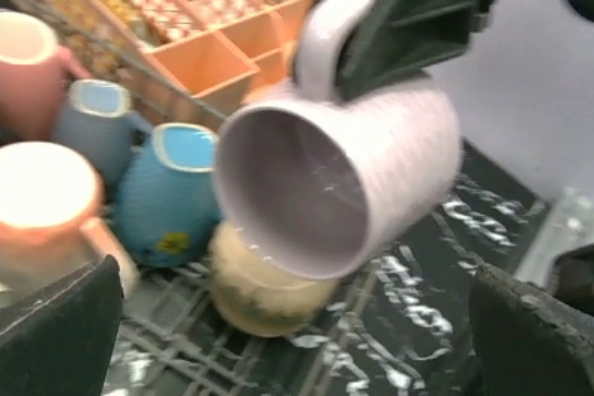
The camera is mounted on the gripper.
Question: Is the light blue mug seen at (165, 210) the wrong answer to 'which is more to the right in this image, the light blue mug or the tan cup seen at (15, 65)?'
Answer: no

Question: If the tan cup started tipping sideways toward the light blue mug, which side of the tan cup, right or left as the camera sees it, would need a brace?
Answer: right

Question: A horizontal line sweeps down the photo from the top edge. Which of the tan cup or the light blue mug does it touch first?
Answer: the tan cup

